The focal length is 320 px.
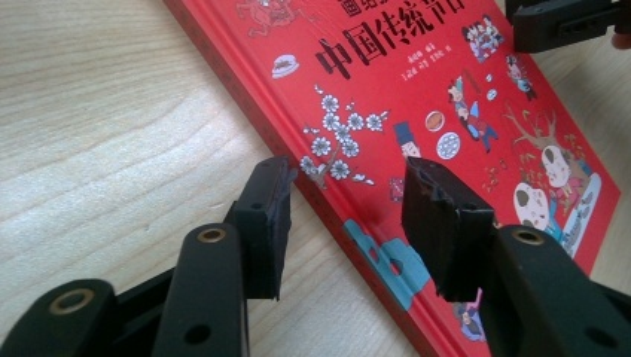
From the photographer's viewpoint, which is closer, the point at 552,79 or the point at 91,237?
the point at 91,237

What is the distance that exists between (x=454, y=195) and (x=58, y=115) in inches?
4.22

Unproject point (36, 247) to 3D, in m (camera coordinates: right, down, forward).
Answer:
(-0.070, 0.017, 0.080)

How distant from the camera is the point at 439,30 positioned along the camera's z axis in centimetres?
16.3

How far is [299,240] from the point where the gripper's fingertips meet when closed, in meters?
0.025

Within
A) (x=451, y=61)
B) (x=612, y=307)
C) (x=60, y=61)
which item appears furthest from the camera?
(x=451, y=61)

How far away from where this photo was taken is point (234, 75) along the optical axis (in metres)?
0.109

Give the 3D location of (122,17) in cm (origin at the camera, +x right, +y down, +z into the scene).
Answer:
(-6.3, -5.3, 10.4)

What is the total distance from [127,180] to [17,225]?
0.086 ft

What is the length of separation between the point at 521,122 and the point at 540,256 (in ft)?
0.478

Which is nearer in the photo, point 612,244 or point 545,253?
point 545,253

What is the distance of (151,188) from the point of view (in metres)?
0.095

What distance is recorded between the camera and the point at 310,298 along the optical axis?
4.26 inches

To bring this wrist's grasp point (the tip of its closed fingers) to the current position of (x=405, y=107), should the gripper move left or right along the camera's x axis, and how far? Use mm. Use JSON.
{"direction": "right", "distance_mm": 28}

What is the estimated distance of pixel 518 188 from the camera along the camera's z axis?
16.7 centimetres

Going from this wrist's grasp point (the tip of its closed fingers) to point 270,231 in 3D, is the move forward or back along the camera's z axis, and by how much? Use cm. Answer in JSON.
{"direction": "back", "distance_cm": 4.2}

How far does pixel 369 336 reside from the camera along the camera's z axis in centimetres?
11.4

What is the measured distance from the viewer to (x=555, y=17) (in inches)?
6.56

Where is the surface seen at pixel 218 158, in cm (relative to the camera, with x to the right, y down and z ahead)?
(-3.2, -0.7, 10.7)

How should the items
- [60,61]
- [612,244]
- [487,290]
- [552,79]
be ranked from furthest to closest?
1. [552,79]
2. [612,244]
3. [60,61]
4. [487,290]

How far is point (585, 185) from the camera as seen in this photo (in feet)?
0.657

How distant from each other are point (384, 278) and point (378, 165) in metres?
0.039

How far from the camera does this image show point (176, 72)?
108 mm

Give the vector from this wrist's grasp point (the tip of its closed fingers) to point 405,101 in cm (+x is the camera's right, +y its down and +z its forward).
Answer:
(2.8, -3.4, 2.4)

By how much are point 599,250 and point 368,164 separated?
0.176 metres

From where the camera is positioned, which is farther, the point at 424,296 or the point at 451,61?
the point at 451,61

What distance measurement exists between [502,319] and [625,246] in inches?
8.94
